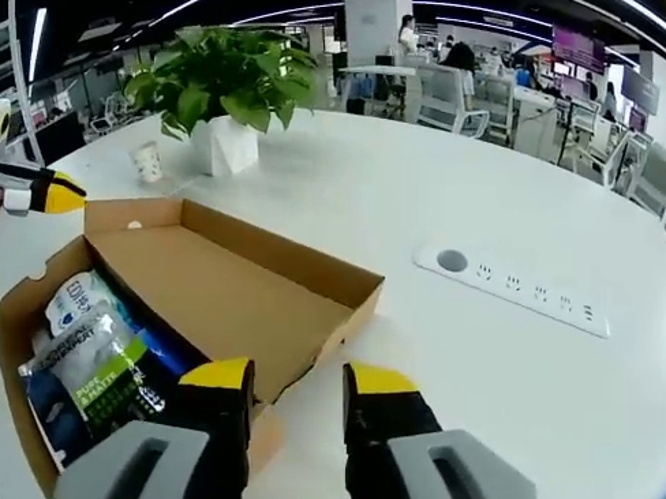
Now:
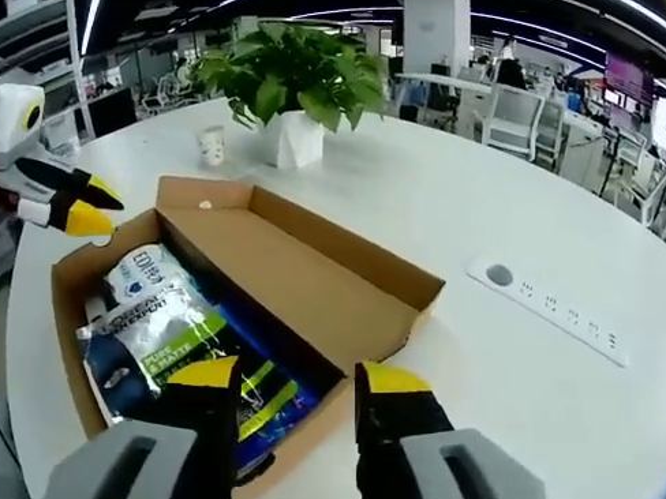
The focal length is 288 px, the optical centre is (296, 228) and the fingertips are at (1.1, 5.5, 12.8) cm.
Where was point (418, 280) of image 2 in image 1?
[354, 278]
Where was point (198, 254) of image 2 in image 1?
[120, 279]
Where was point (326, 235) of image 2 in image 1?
[256, 242]
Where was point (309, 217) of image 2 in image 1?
[238, 226]
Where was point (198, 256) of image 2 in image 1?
[121, 282]
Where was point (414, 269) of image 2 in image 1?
[349, 267]
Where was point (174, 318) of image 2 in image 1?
[101, 347]
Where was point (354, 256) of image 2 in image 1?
[286, 262]
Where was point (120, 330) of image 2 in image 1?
[55, 364]
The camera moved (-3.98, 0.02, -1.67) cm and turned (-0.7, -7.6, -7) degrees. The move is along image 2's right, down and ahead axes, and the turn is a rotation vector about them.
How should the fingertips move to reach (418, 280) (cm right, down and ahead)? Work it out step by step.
In image 1: (354, 278)
Lens distortion: too large to triangulate
Depth by eye ≈ 26.7 cm
Right of the camera ≈ 12.1 cm
Down from the camera ≈ 5.2 cm
From the fingertips = (right, down, depth) - fingertips = (12.1, 5.2, 26.7) - (1.1, 5.5, 12.8) = (11.0, -0.3, 13.9) cm
If I closed now, would that point be between the fingertips? no
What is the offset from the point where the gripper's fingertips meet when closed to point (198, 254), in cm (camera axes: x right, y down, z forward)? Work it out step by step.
In image 1: (120, 279)
Lens distortion: too large to triangulate
Depth by eye ≈ 25.3 cm
Right of the camera ≈ -9.0 cm
Down from the camera ≈ 2.4 cm
From the fingertips = (right, down, depth) - fingertips = (-9.0, 2.4, 25.3) - (1.1, 5.5, 12.8) = (-10.1, -3.1, 12.5) cm
If I closed now, would that point be between the fingertips? no
